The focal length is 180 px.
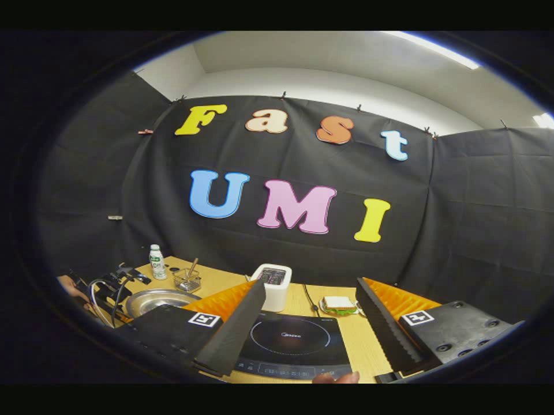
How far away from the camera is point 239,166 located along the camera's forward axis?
0.822 metres

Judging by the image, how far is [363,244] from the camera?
2.512 ft

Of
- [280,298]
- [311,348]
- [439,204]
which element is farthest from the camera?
[439,204]

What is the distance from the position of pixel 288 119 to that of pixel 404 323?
94.9 cm

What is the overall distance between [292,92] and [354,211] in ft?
2.826

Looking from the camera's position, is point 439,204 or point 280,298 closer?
point 280,298

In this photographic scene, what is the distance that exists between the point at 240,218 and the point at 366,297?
767 mm

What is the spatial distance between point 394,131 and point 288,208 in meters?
0.788

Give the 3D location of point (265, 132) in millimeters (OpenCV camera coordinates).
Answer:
(-74, -432, 804)

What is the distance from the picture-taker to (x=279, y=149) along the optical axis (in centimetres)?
80.0

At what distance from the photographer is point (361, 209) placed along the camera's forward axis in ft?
2.500

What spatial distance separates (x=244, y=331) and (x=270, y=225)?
73.1 cm

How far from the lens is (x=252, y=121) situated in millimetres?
810

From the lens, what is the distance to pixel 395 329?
4.7cm

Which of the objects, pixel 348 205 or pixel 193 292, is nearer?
pixel 193 292

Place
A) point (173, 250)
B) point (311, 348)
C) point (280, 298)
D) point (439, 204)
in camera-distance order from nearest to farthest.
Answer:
point (311, 348) < point (280, 298) < point (439, 204) < point (173, 250)

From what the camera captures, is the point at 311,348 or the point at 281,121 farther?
the point at 281,121

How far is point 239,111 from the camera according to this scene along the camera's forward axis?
2.690 feet

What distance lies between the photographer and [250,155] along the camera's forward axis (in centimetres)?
81.5

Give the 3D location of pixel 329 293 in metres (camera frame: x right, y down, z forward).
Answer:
(0.223, 0.436, 0.670)

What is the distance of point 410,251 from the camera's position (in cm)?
73.6

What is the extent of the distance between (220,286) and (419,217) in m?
1.101

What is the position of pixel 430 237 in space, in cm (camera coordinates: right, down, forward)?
(81.8, 16.7, 65.2)
